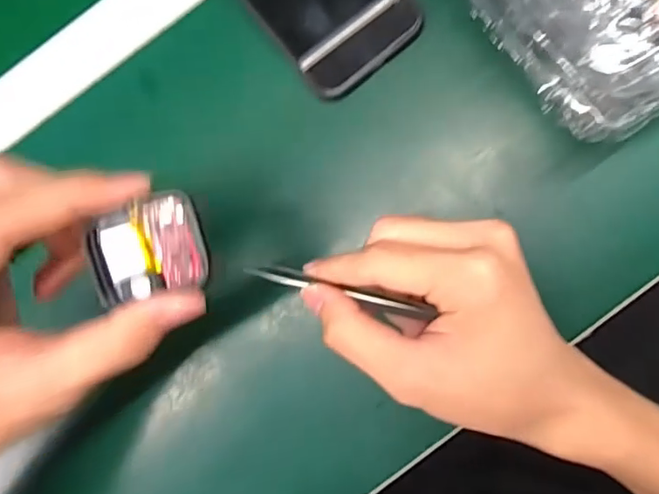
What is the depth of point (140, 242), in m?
0.197
